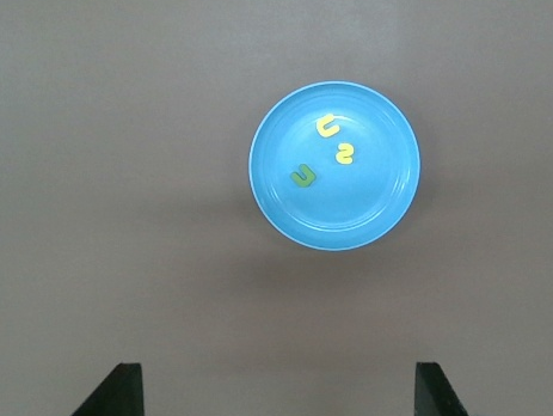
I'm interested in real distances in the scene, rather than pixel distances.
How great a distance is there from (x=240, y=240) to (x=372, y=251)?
0.539 feet

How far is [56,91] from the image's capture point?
55.8 centimetres

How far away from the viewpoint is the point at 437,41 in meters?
0.512

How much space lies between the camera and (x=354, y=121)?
1.745 ft

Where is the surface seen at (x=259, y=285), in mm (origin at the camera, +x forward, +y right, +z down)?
(595, -20, 98)

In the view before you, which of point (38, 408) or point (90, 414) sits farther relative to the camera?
point (38, 408)

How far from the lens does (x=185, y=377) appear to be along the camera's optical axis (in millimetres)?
633

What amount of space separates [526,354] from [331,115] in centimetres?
40.6

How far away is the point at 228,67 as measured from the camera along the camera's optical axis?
53.7 cm

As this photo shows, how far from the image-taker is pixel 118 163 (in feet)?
1.879

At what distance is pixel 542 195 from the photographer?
0.542 metres

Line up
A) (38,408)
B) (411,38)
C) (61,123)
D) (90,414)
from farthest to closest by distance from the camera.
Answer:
(38,408), (61,123), (411,38), (90,414)

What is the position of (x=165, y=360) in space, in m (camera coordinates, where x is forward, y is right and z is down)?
(0.629, -0.147, 0.202)

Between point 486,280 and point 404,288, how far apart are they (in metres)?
0.105

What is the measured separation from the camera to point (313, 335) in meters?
0.605

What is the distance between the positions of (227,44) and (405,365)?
46.1cm

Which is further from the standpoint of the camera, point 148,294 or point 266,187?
point 148,294

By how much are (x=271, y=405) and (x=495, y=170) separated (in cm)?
42.4

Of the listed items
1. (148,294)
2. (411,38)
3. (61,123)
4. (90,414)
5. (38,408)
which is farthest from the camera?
(38,408)

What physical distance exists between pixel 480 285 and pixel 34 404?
0.618 m

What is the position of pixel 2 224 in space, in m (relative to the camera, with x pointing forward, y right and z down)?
(0.601, -0.341, 0.020)

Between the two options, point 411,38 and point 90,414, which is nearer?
point 90,414

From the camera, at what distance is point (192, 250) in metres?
0.591
